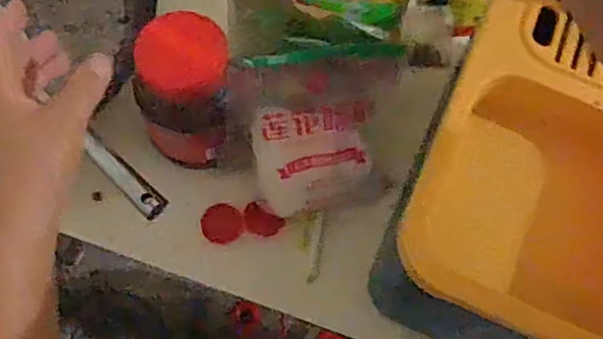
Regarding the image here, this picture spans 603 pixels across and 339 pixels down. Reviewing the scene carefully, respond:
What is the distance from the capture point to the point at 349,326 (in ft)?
1.95

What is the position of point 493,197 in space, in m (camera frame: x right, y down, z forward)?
(0.160, 0.023, 0.505)

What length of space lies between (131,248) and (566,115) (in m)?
0.41

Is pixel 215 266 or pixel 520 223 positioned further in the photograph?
pixel 215 266

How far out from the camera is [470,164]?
509 mm

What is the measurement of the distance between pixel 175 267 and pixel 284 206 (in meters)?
0.12

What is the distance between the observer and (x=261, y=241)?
0.61m

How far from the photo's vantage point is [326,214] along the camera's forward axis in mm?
597

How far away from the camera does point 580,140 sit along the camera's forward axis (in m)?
0.45

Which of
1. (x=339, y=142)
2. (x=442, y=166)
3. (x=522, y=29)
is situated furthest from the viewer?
(x=339, y=142)

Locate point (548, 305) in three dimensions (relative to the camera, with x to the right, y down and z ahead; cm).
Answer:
(19.9, 11.0, 48.8)

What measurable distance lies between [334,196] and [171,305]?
7.46 inches

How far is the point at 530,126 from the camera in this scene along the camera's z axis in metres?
0.47

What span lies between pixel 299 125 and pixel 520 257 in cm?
22.4

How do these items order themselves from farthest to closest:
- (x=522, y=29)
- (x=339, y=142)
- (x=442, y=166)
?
1. (x=339, y=142)
2. (x=442, y=166)
3. (x=522, y=29)

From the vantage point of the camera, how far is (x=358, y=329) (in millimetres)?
594

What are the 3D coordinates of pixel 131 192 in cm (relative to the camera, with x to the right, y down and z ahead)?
(-14.6, 2.0, 52.0)

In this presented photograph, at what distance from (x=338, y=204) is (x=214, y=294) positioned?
151 millimetres

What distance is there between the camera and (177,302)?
1.927 feet

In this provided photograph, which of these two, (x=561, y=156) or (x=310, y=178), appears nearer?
(x=561, y=156)

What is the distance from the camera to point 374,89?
0.55 metres

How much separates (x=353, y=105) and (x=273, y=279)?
7.51 inches
